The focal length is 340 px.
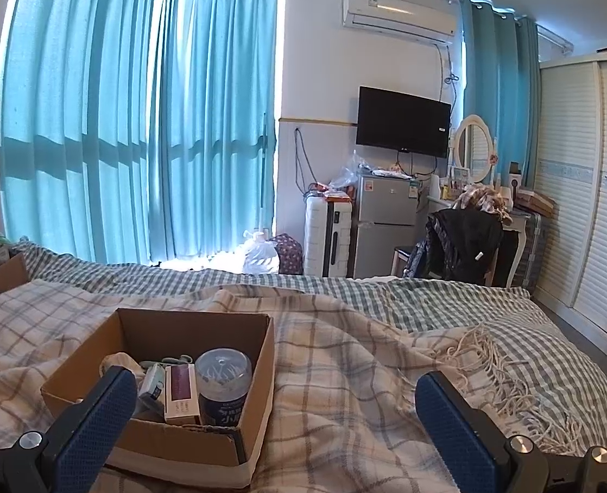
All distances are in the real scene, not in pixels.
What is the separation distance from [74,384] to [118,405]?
0.303 meters

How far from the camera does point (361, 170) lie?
218.0 centimetres

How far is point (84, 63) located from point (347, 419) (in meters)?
1.780

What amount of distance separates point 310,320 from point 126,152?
184.7 cm

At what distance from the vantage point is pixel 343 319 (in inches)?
20.56

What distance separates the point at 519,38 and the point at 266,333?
10.732 ft

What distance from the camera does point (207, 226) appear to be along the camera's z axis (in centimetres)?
257.1

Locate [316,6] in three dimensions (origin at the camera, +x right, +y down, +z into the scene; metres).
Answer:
(0.137, -1.810, 2.050)

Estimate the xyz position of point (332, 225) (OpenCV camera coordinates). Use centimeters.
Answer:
(18.2, -13.5, 209.4)

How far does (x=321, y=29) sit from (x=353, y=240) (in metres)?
1.579

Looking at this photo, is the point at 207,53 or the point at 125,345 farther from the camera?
the point at 207,53

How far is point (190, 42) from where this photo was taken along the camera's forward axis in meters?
2.138

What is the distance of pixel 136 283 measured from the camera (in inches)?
26.50

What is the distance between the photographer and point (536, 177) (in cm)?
237.7

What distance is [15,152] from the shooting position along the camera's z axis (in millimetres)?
854

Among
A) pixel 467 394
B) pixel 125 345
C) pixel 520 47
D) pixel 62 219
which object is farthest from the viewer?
pixel 520 47

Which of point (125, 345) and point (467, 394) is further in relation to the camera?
point (125, 345)

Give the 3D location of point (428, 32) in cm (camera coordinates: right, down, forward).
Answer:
(97.7, -164.8, 206.1)

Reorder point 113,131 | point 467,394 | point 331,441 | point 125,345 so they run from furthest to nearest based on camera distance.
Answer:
point 113,131, point 125,345, point 467,394, point 331,441

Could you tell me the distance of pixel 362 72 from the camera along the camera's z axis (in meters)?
2.211

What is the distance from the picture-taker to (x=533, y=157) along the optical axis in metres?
2.364

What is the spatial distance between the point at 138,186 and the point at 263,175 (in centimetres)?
93.1

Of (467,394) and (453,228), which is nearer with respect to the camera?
(467,394)
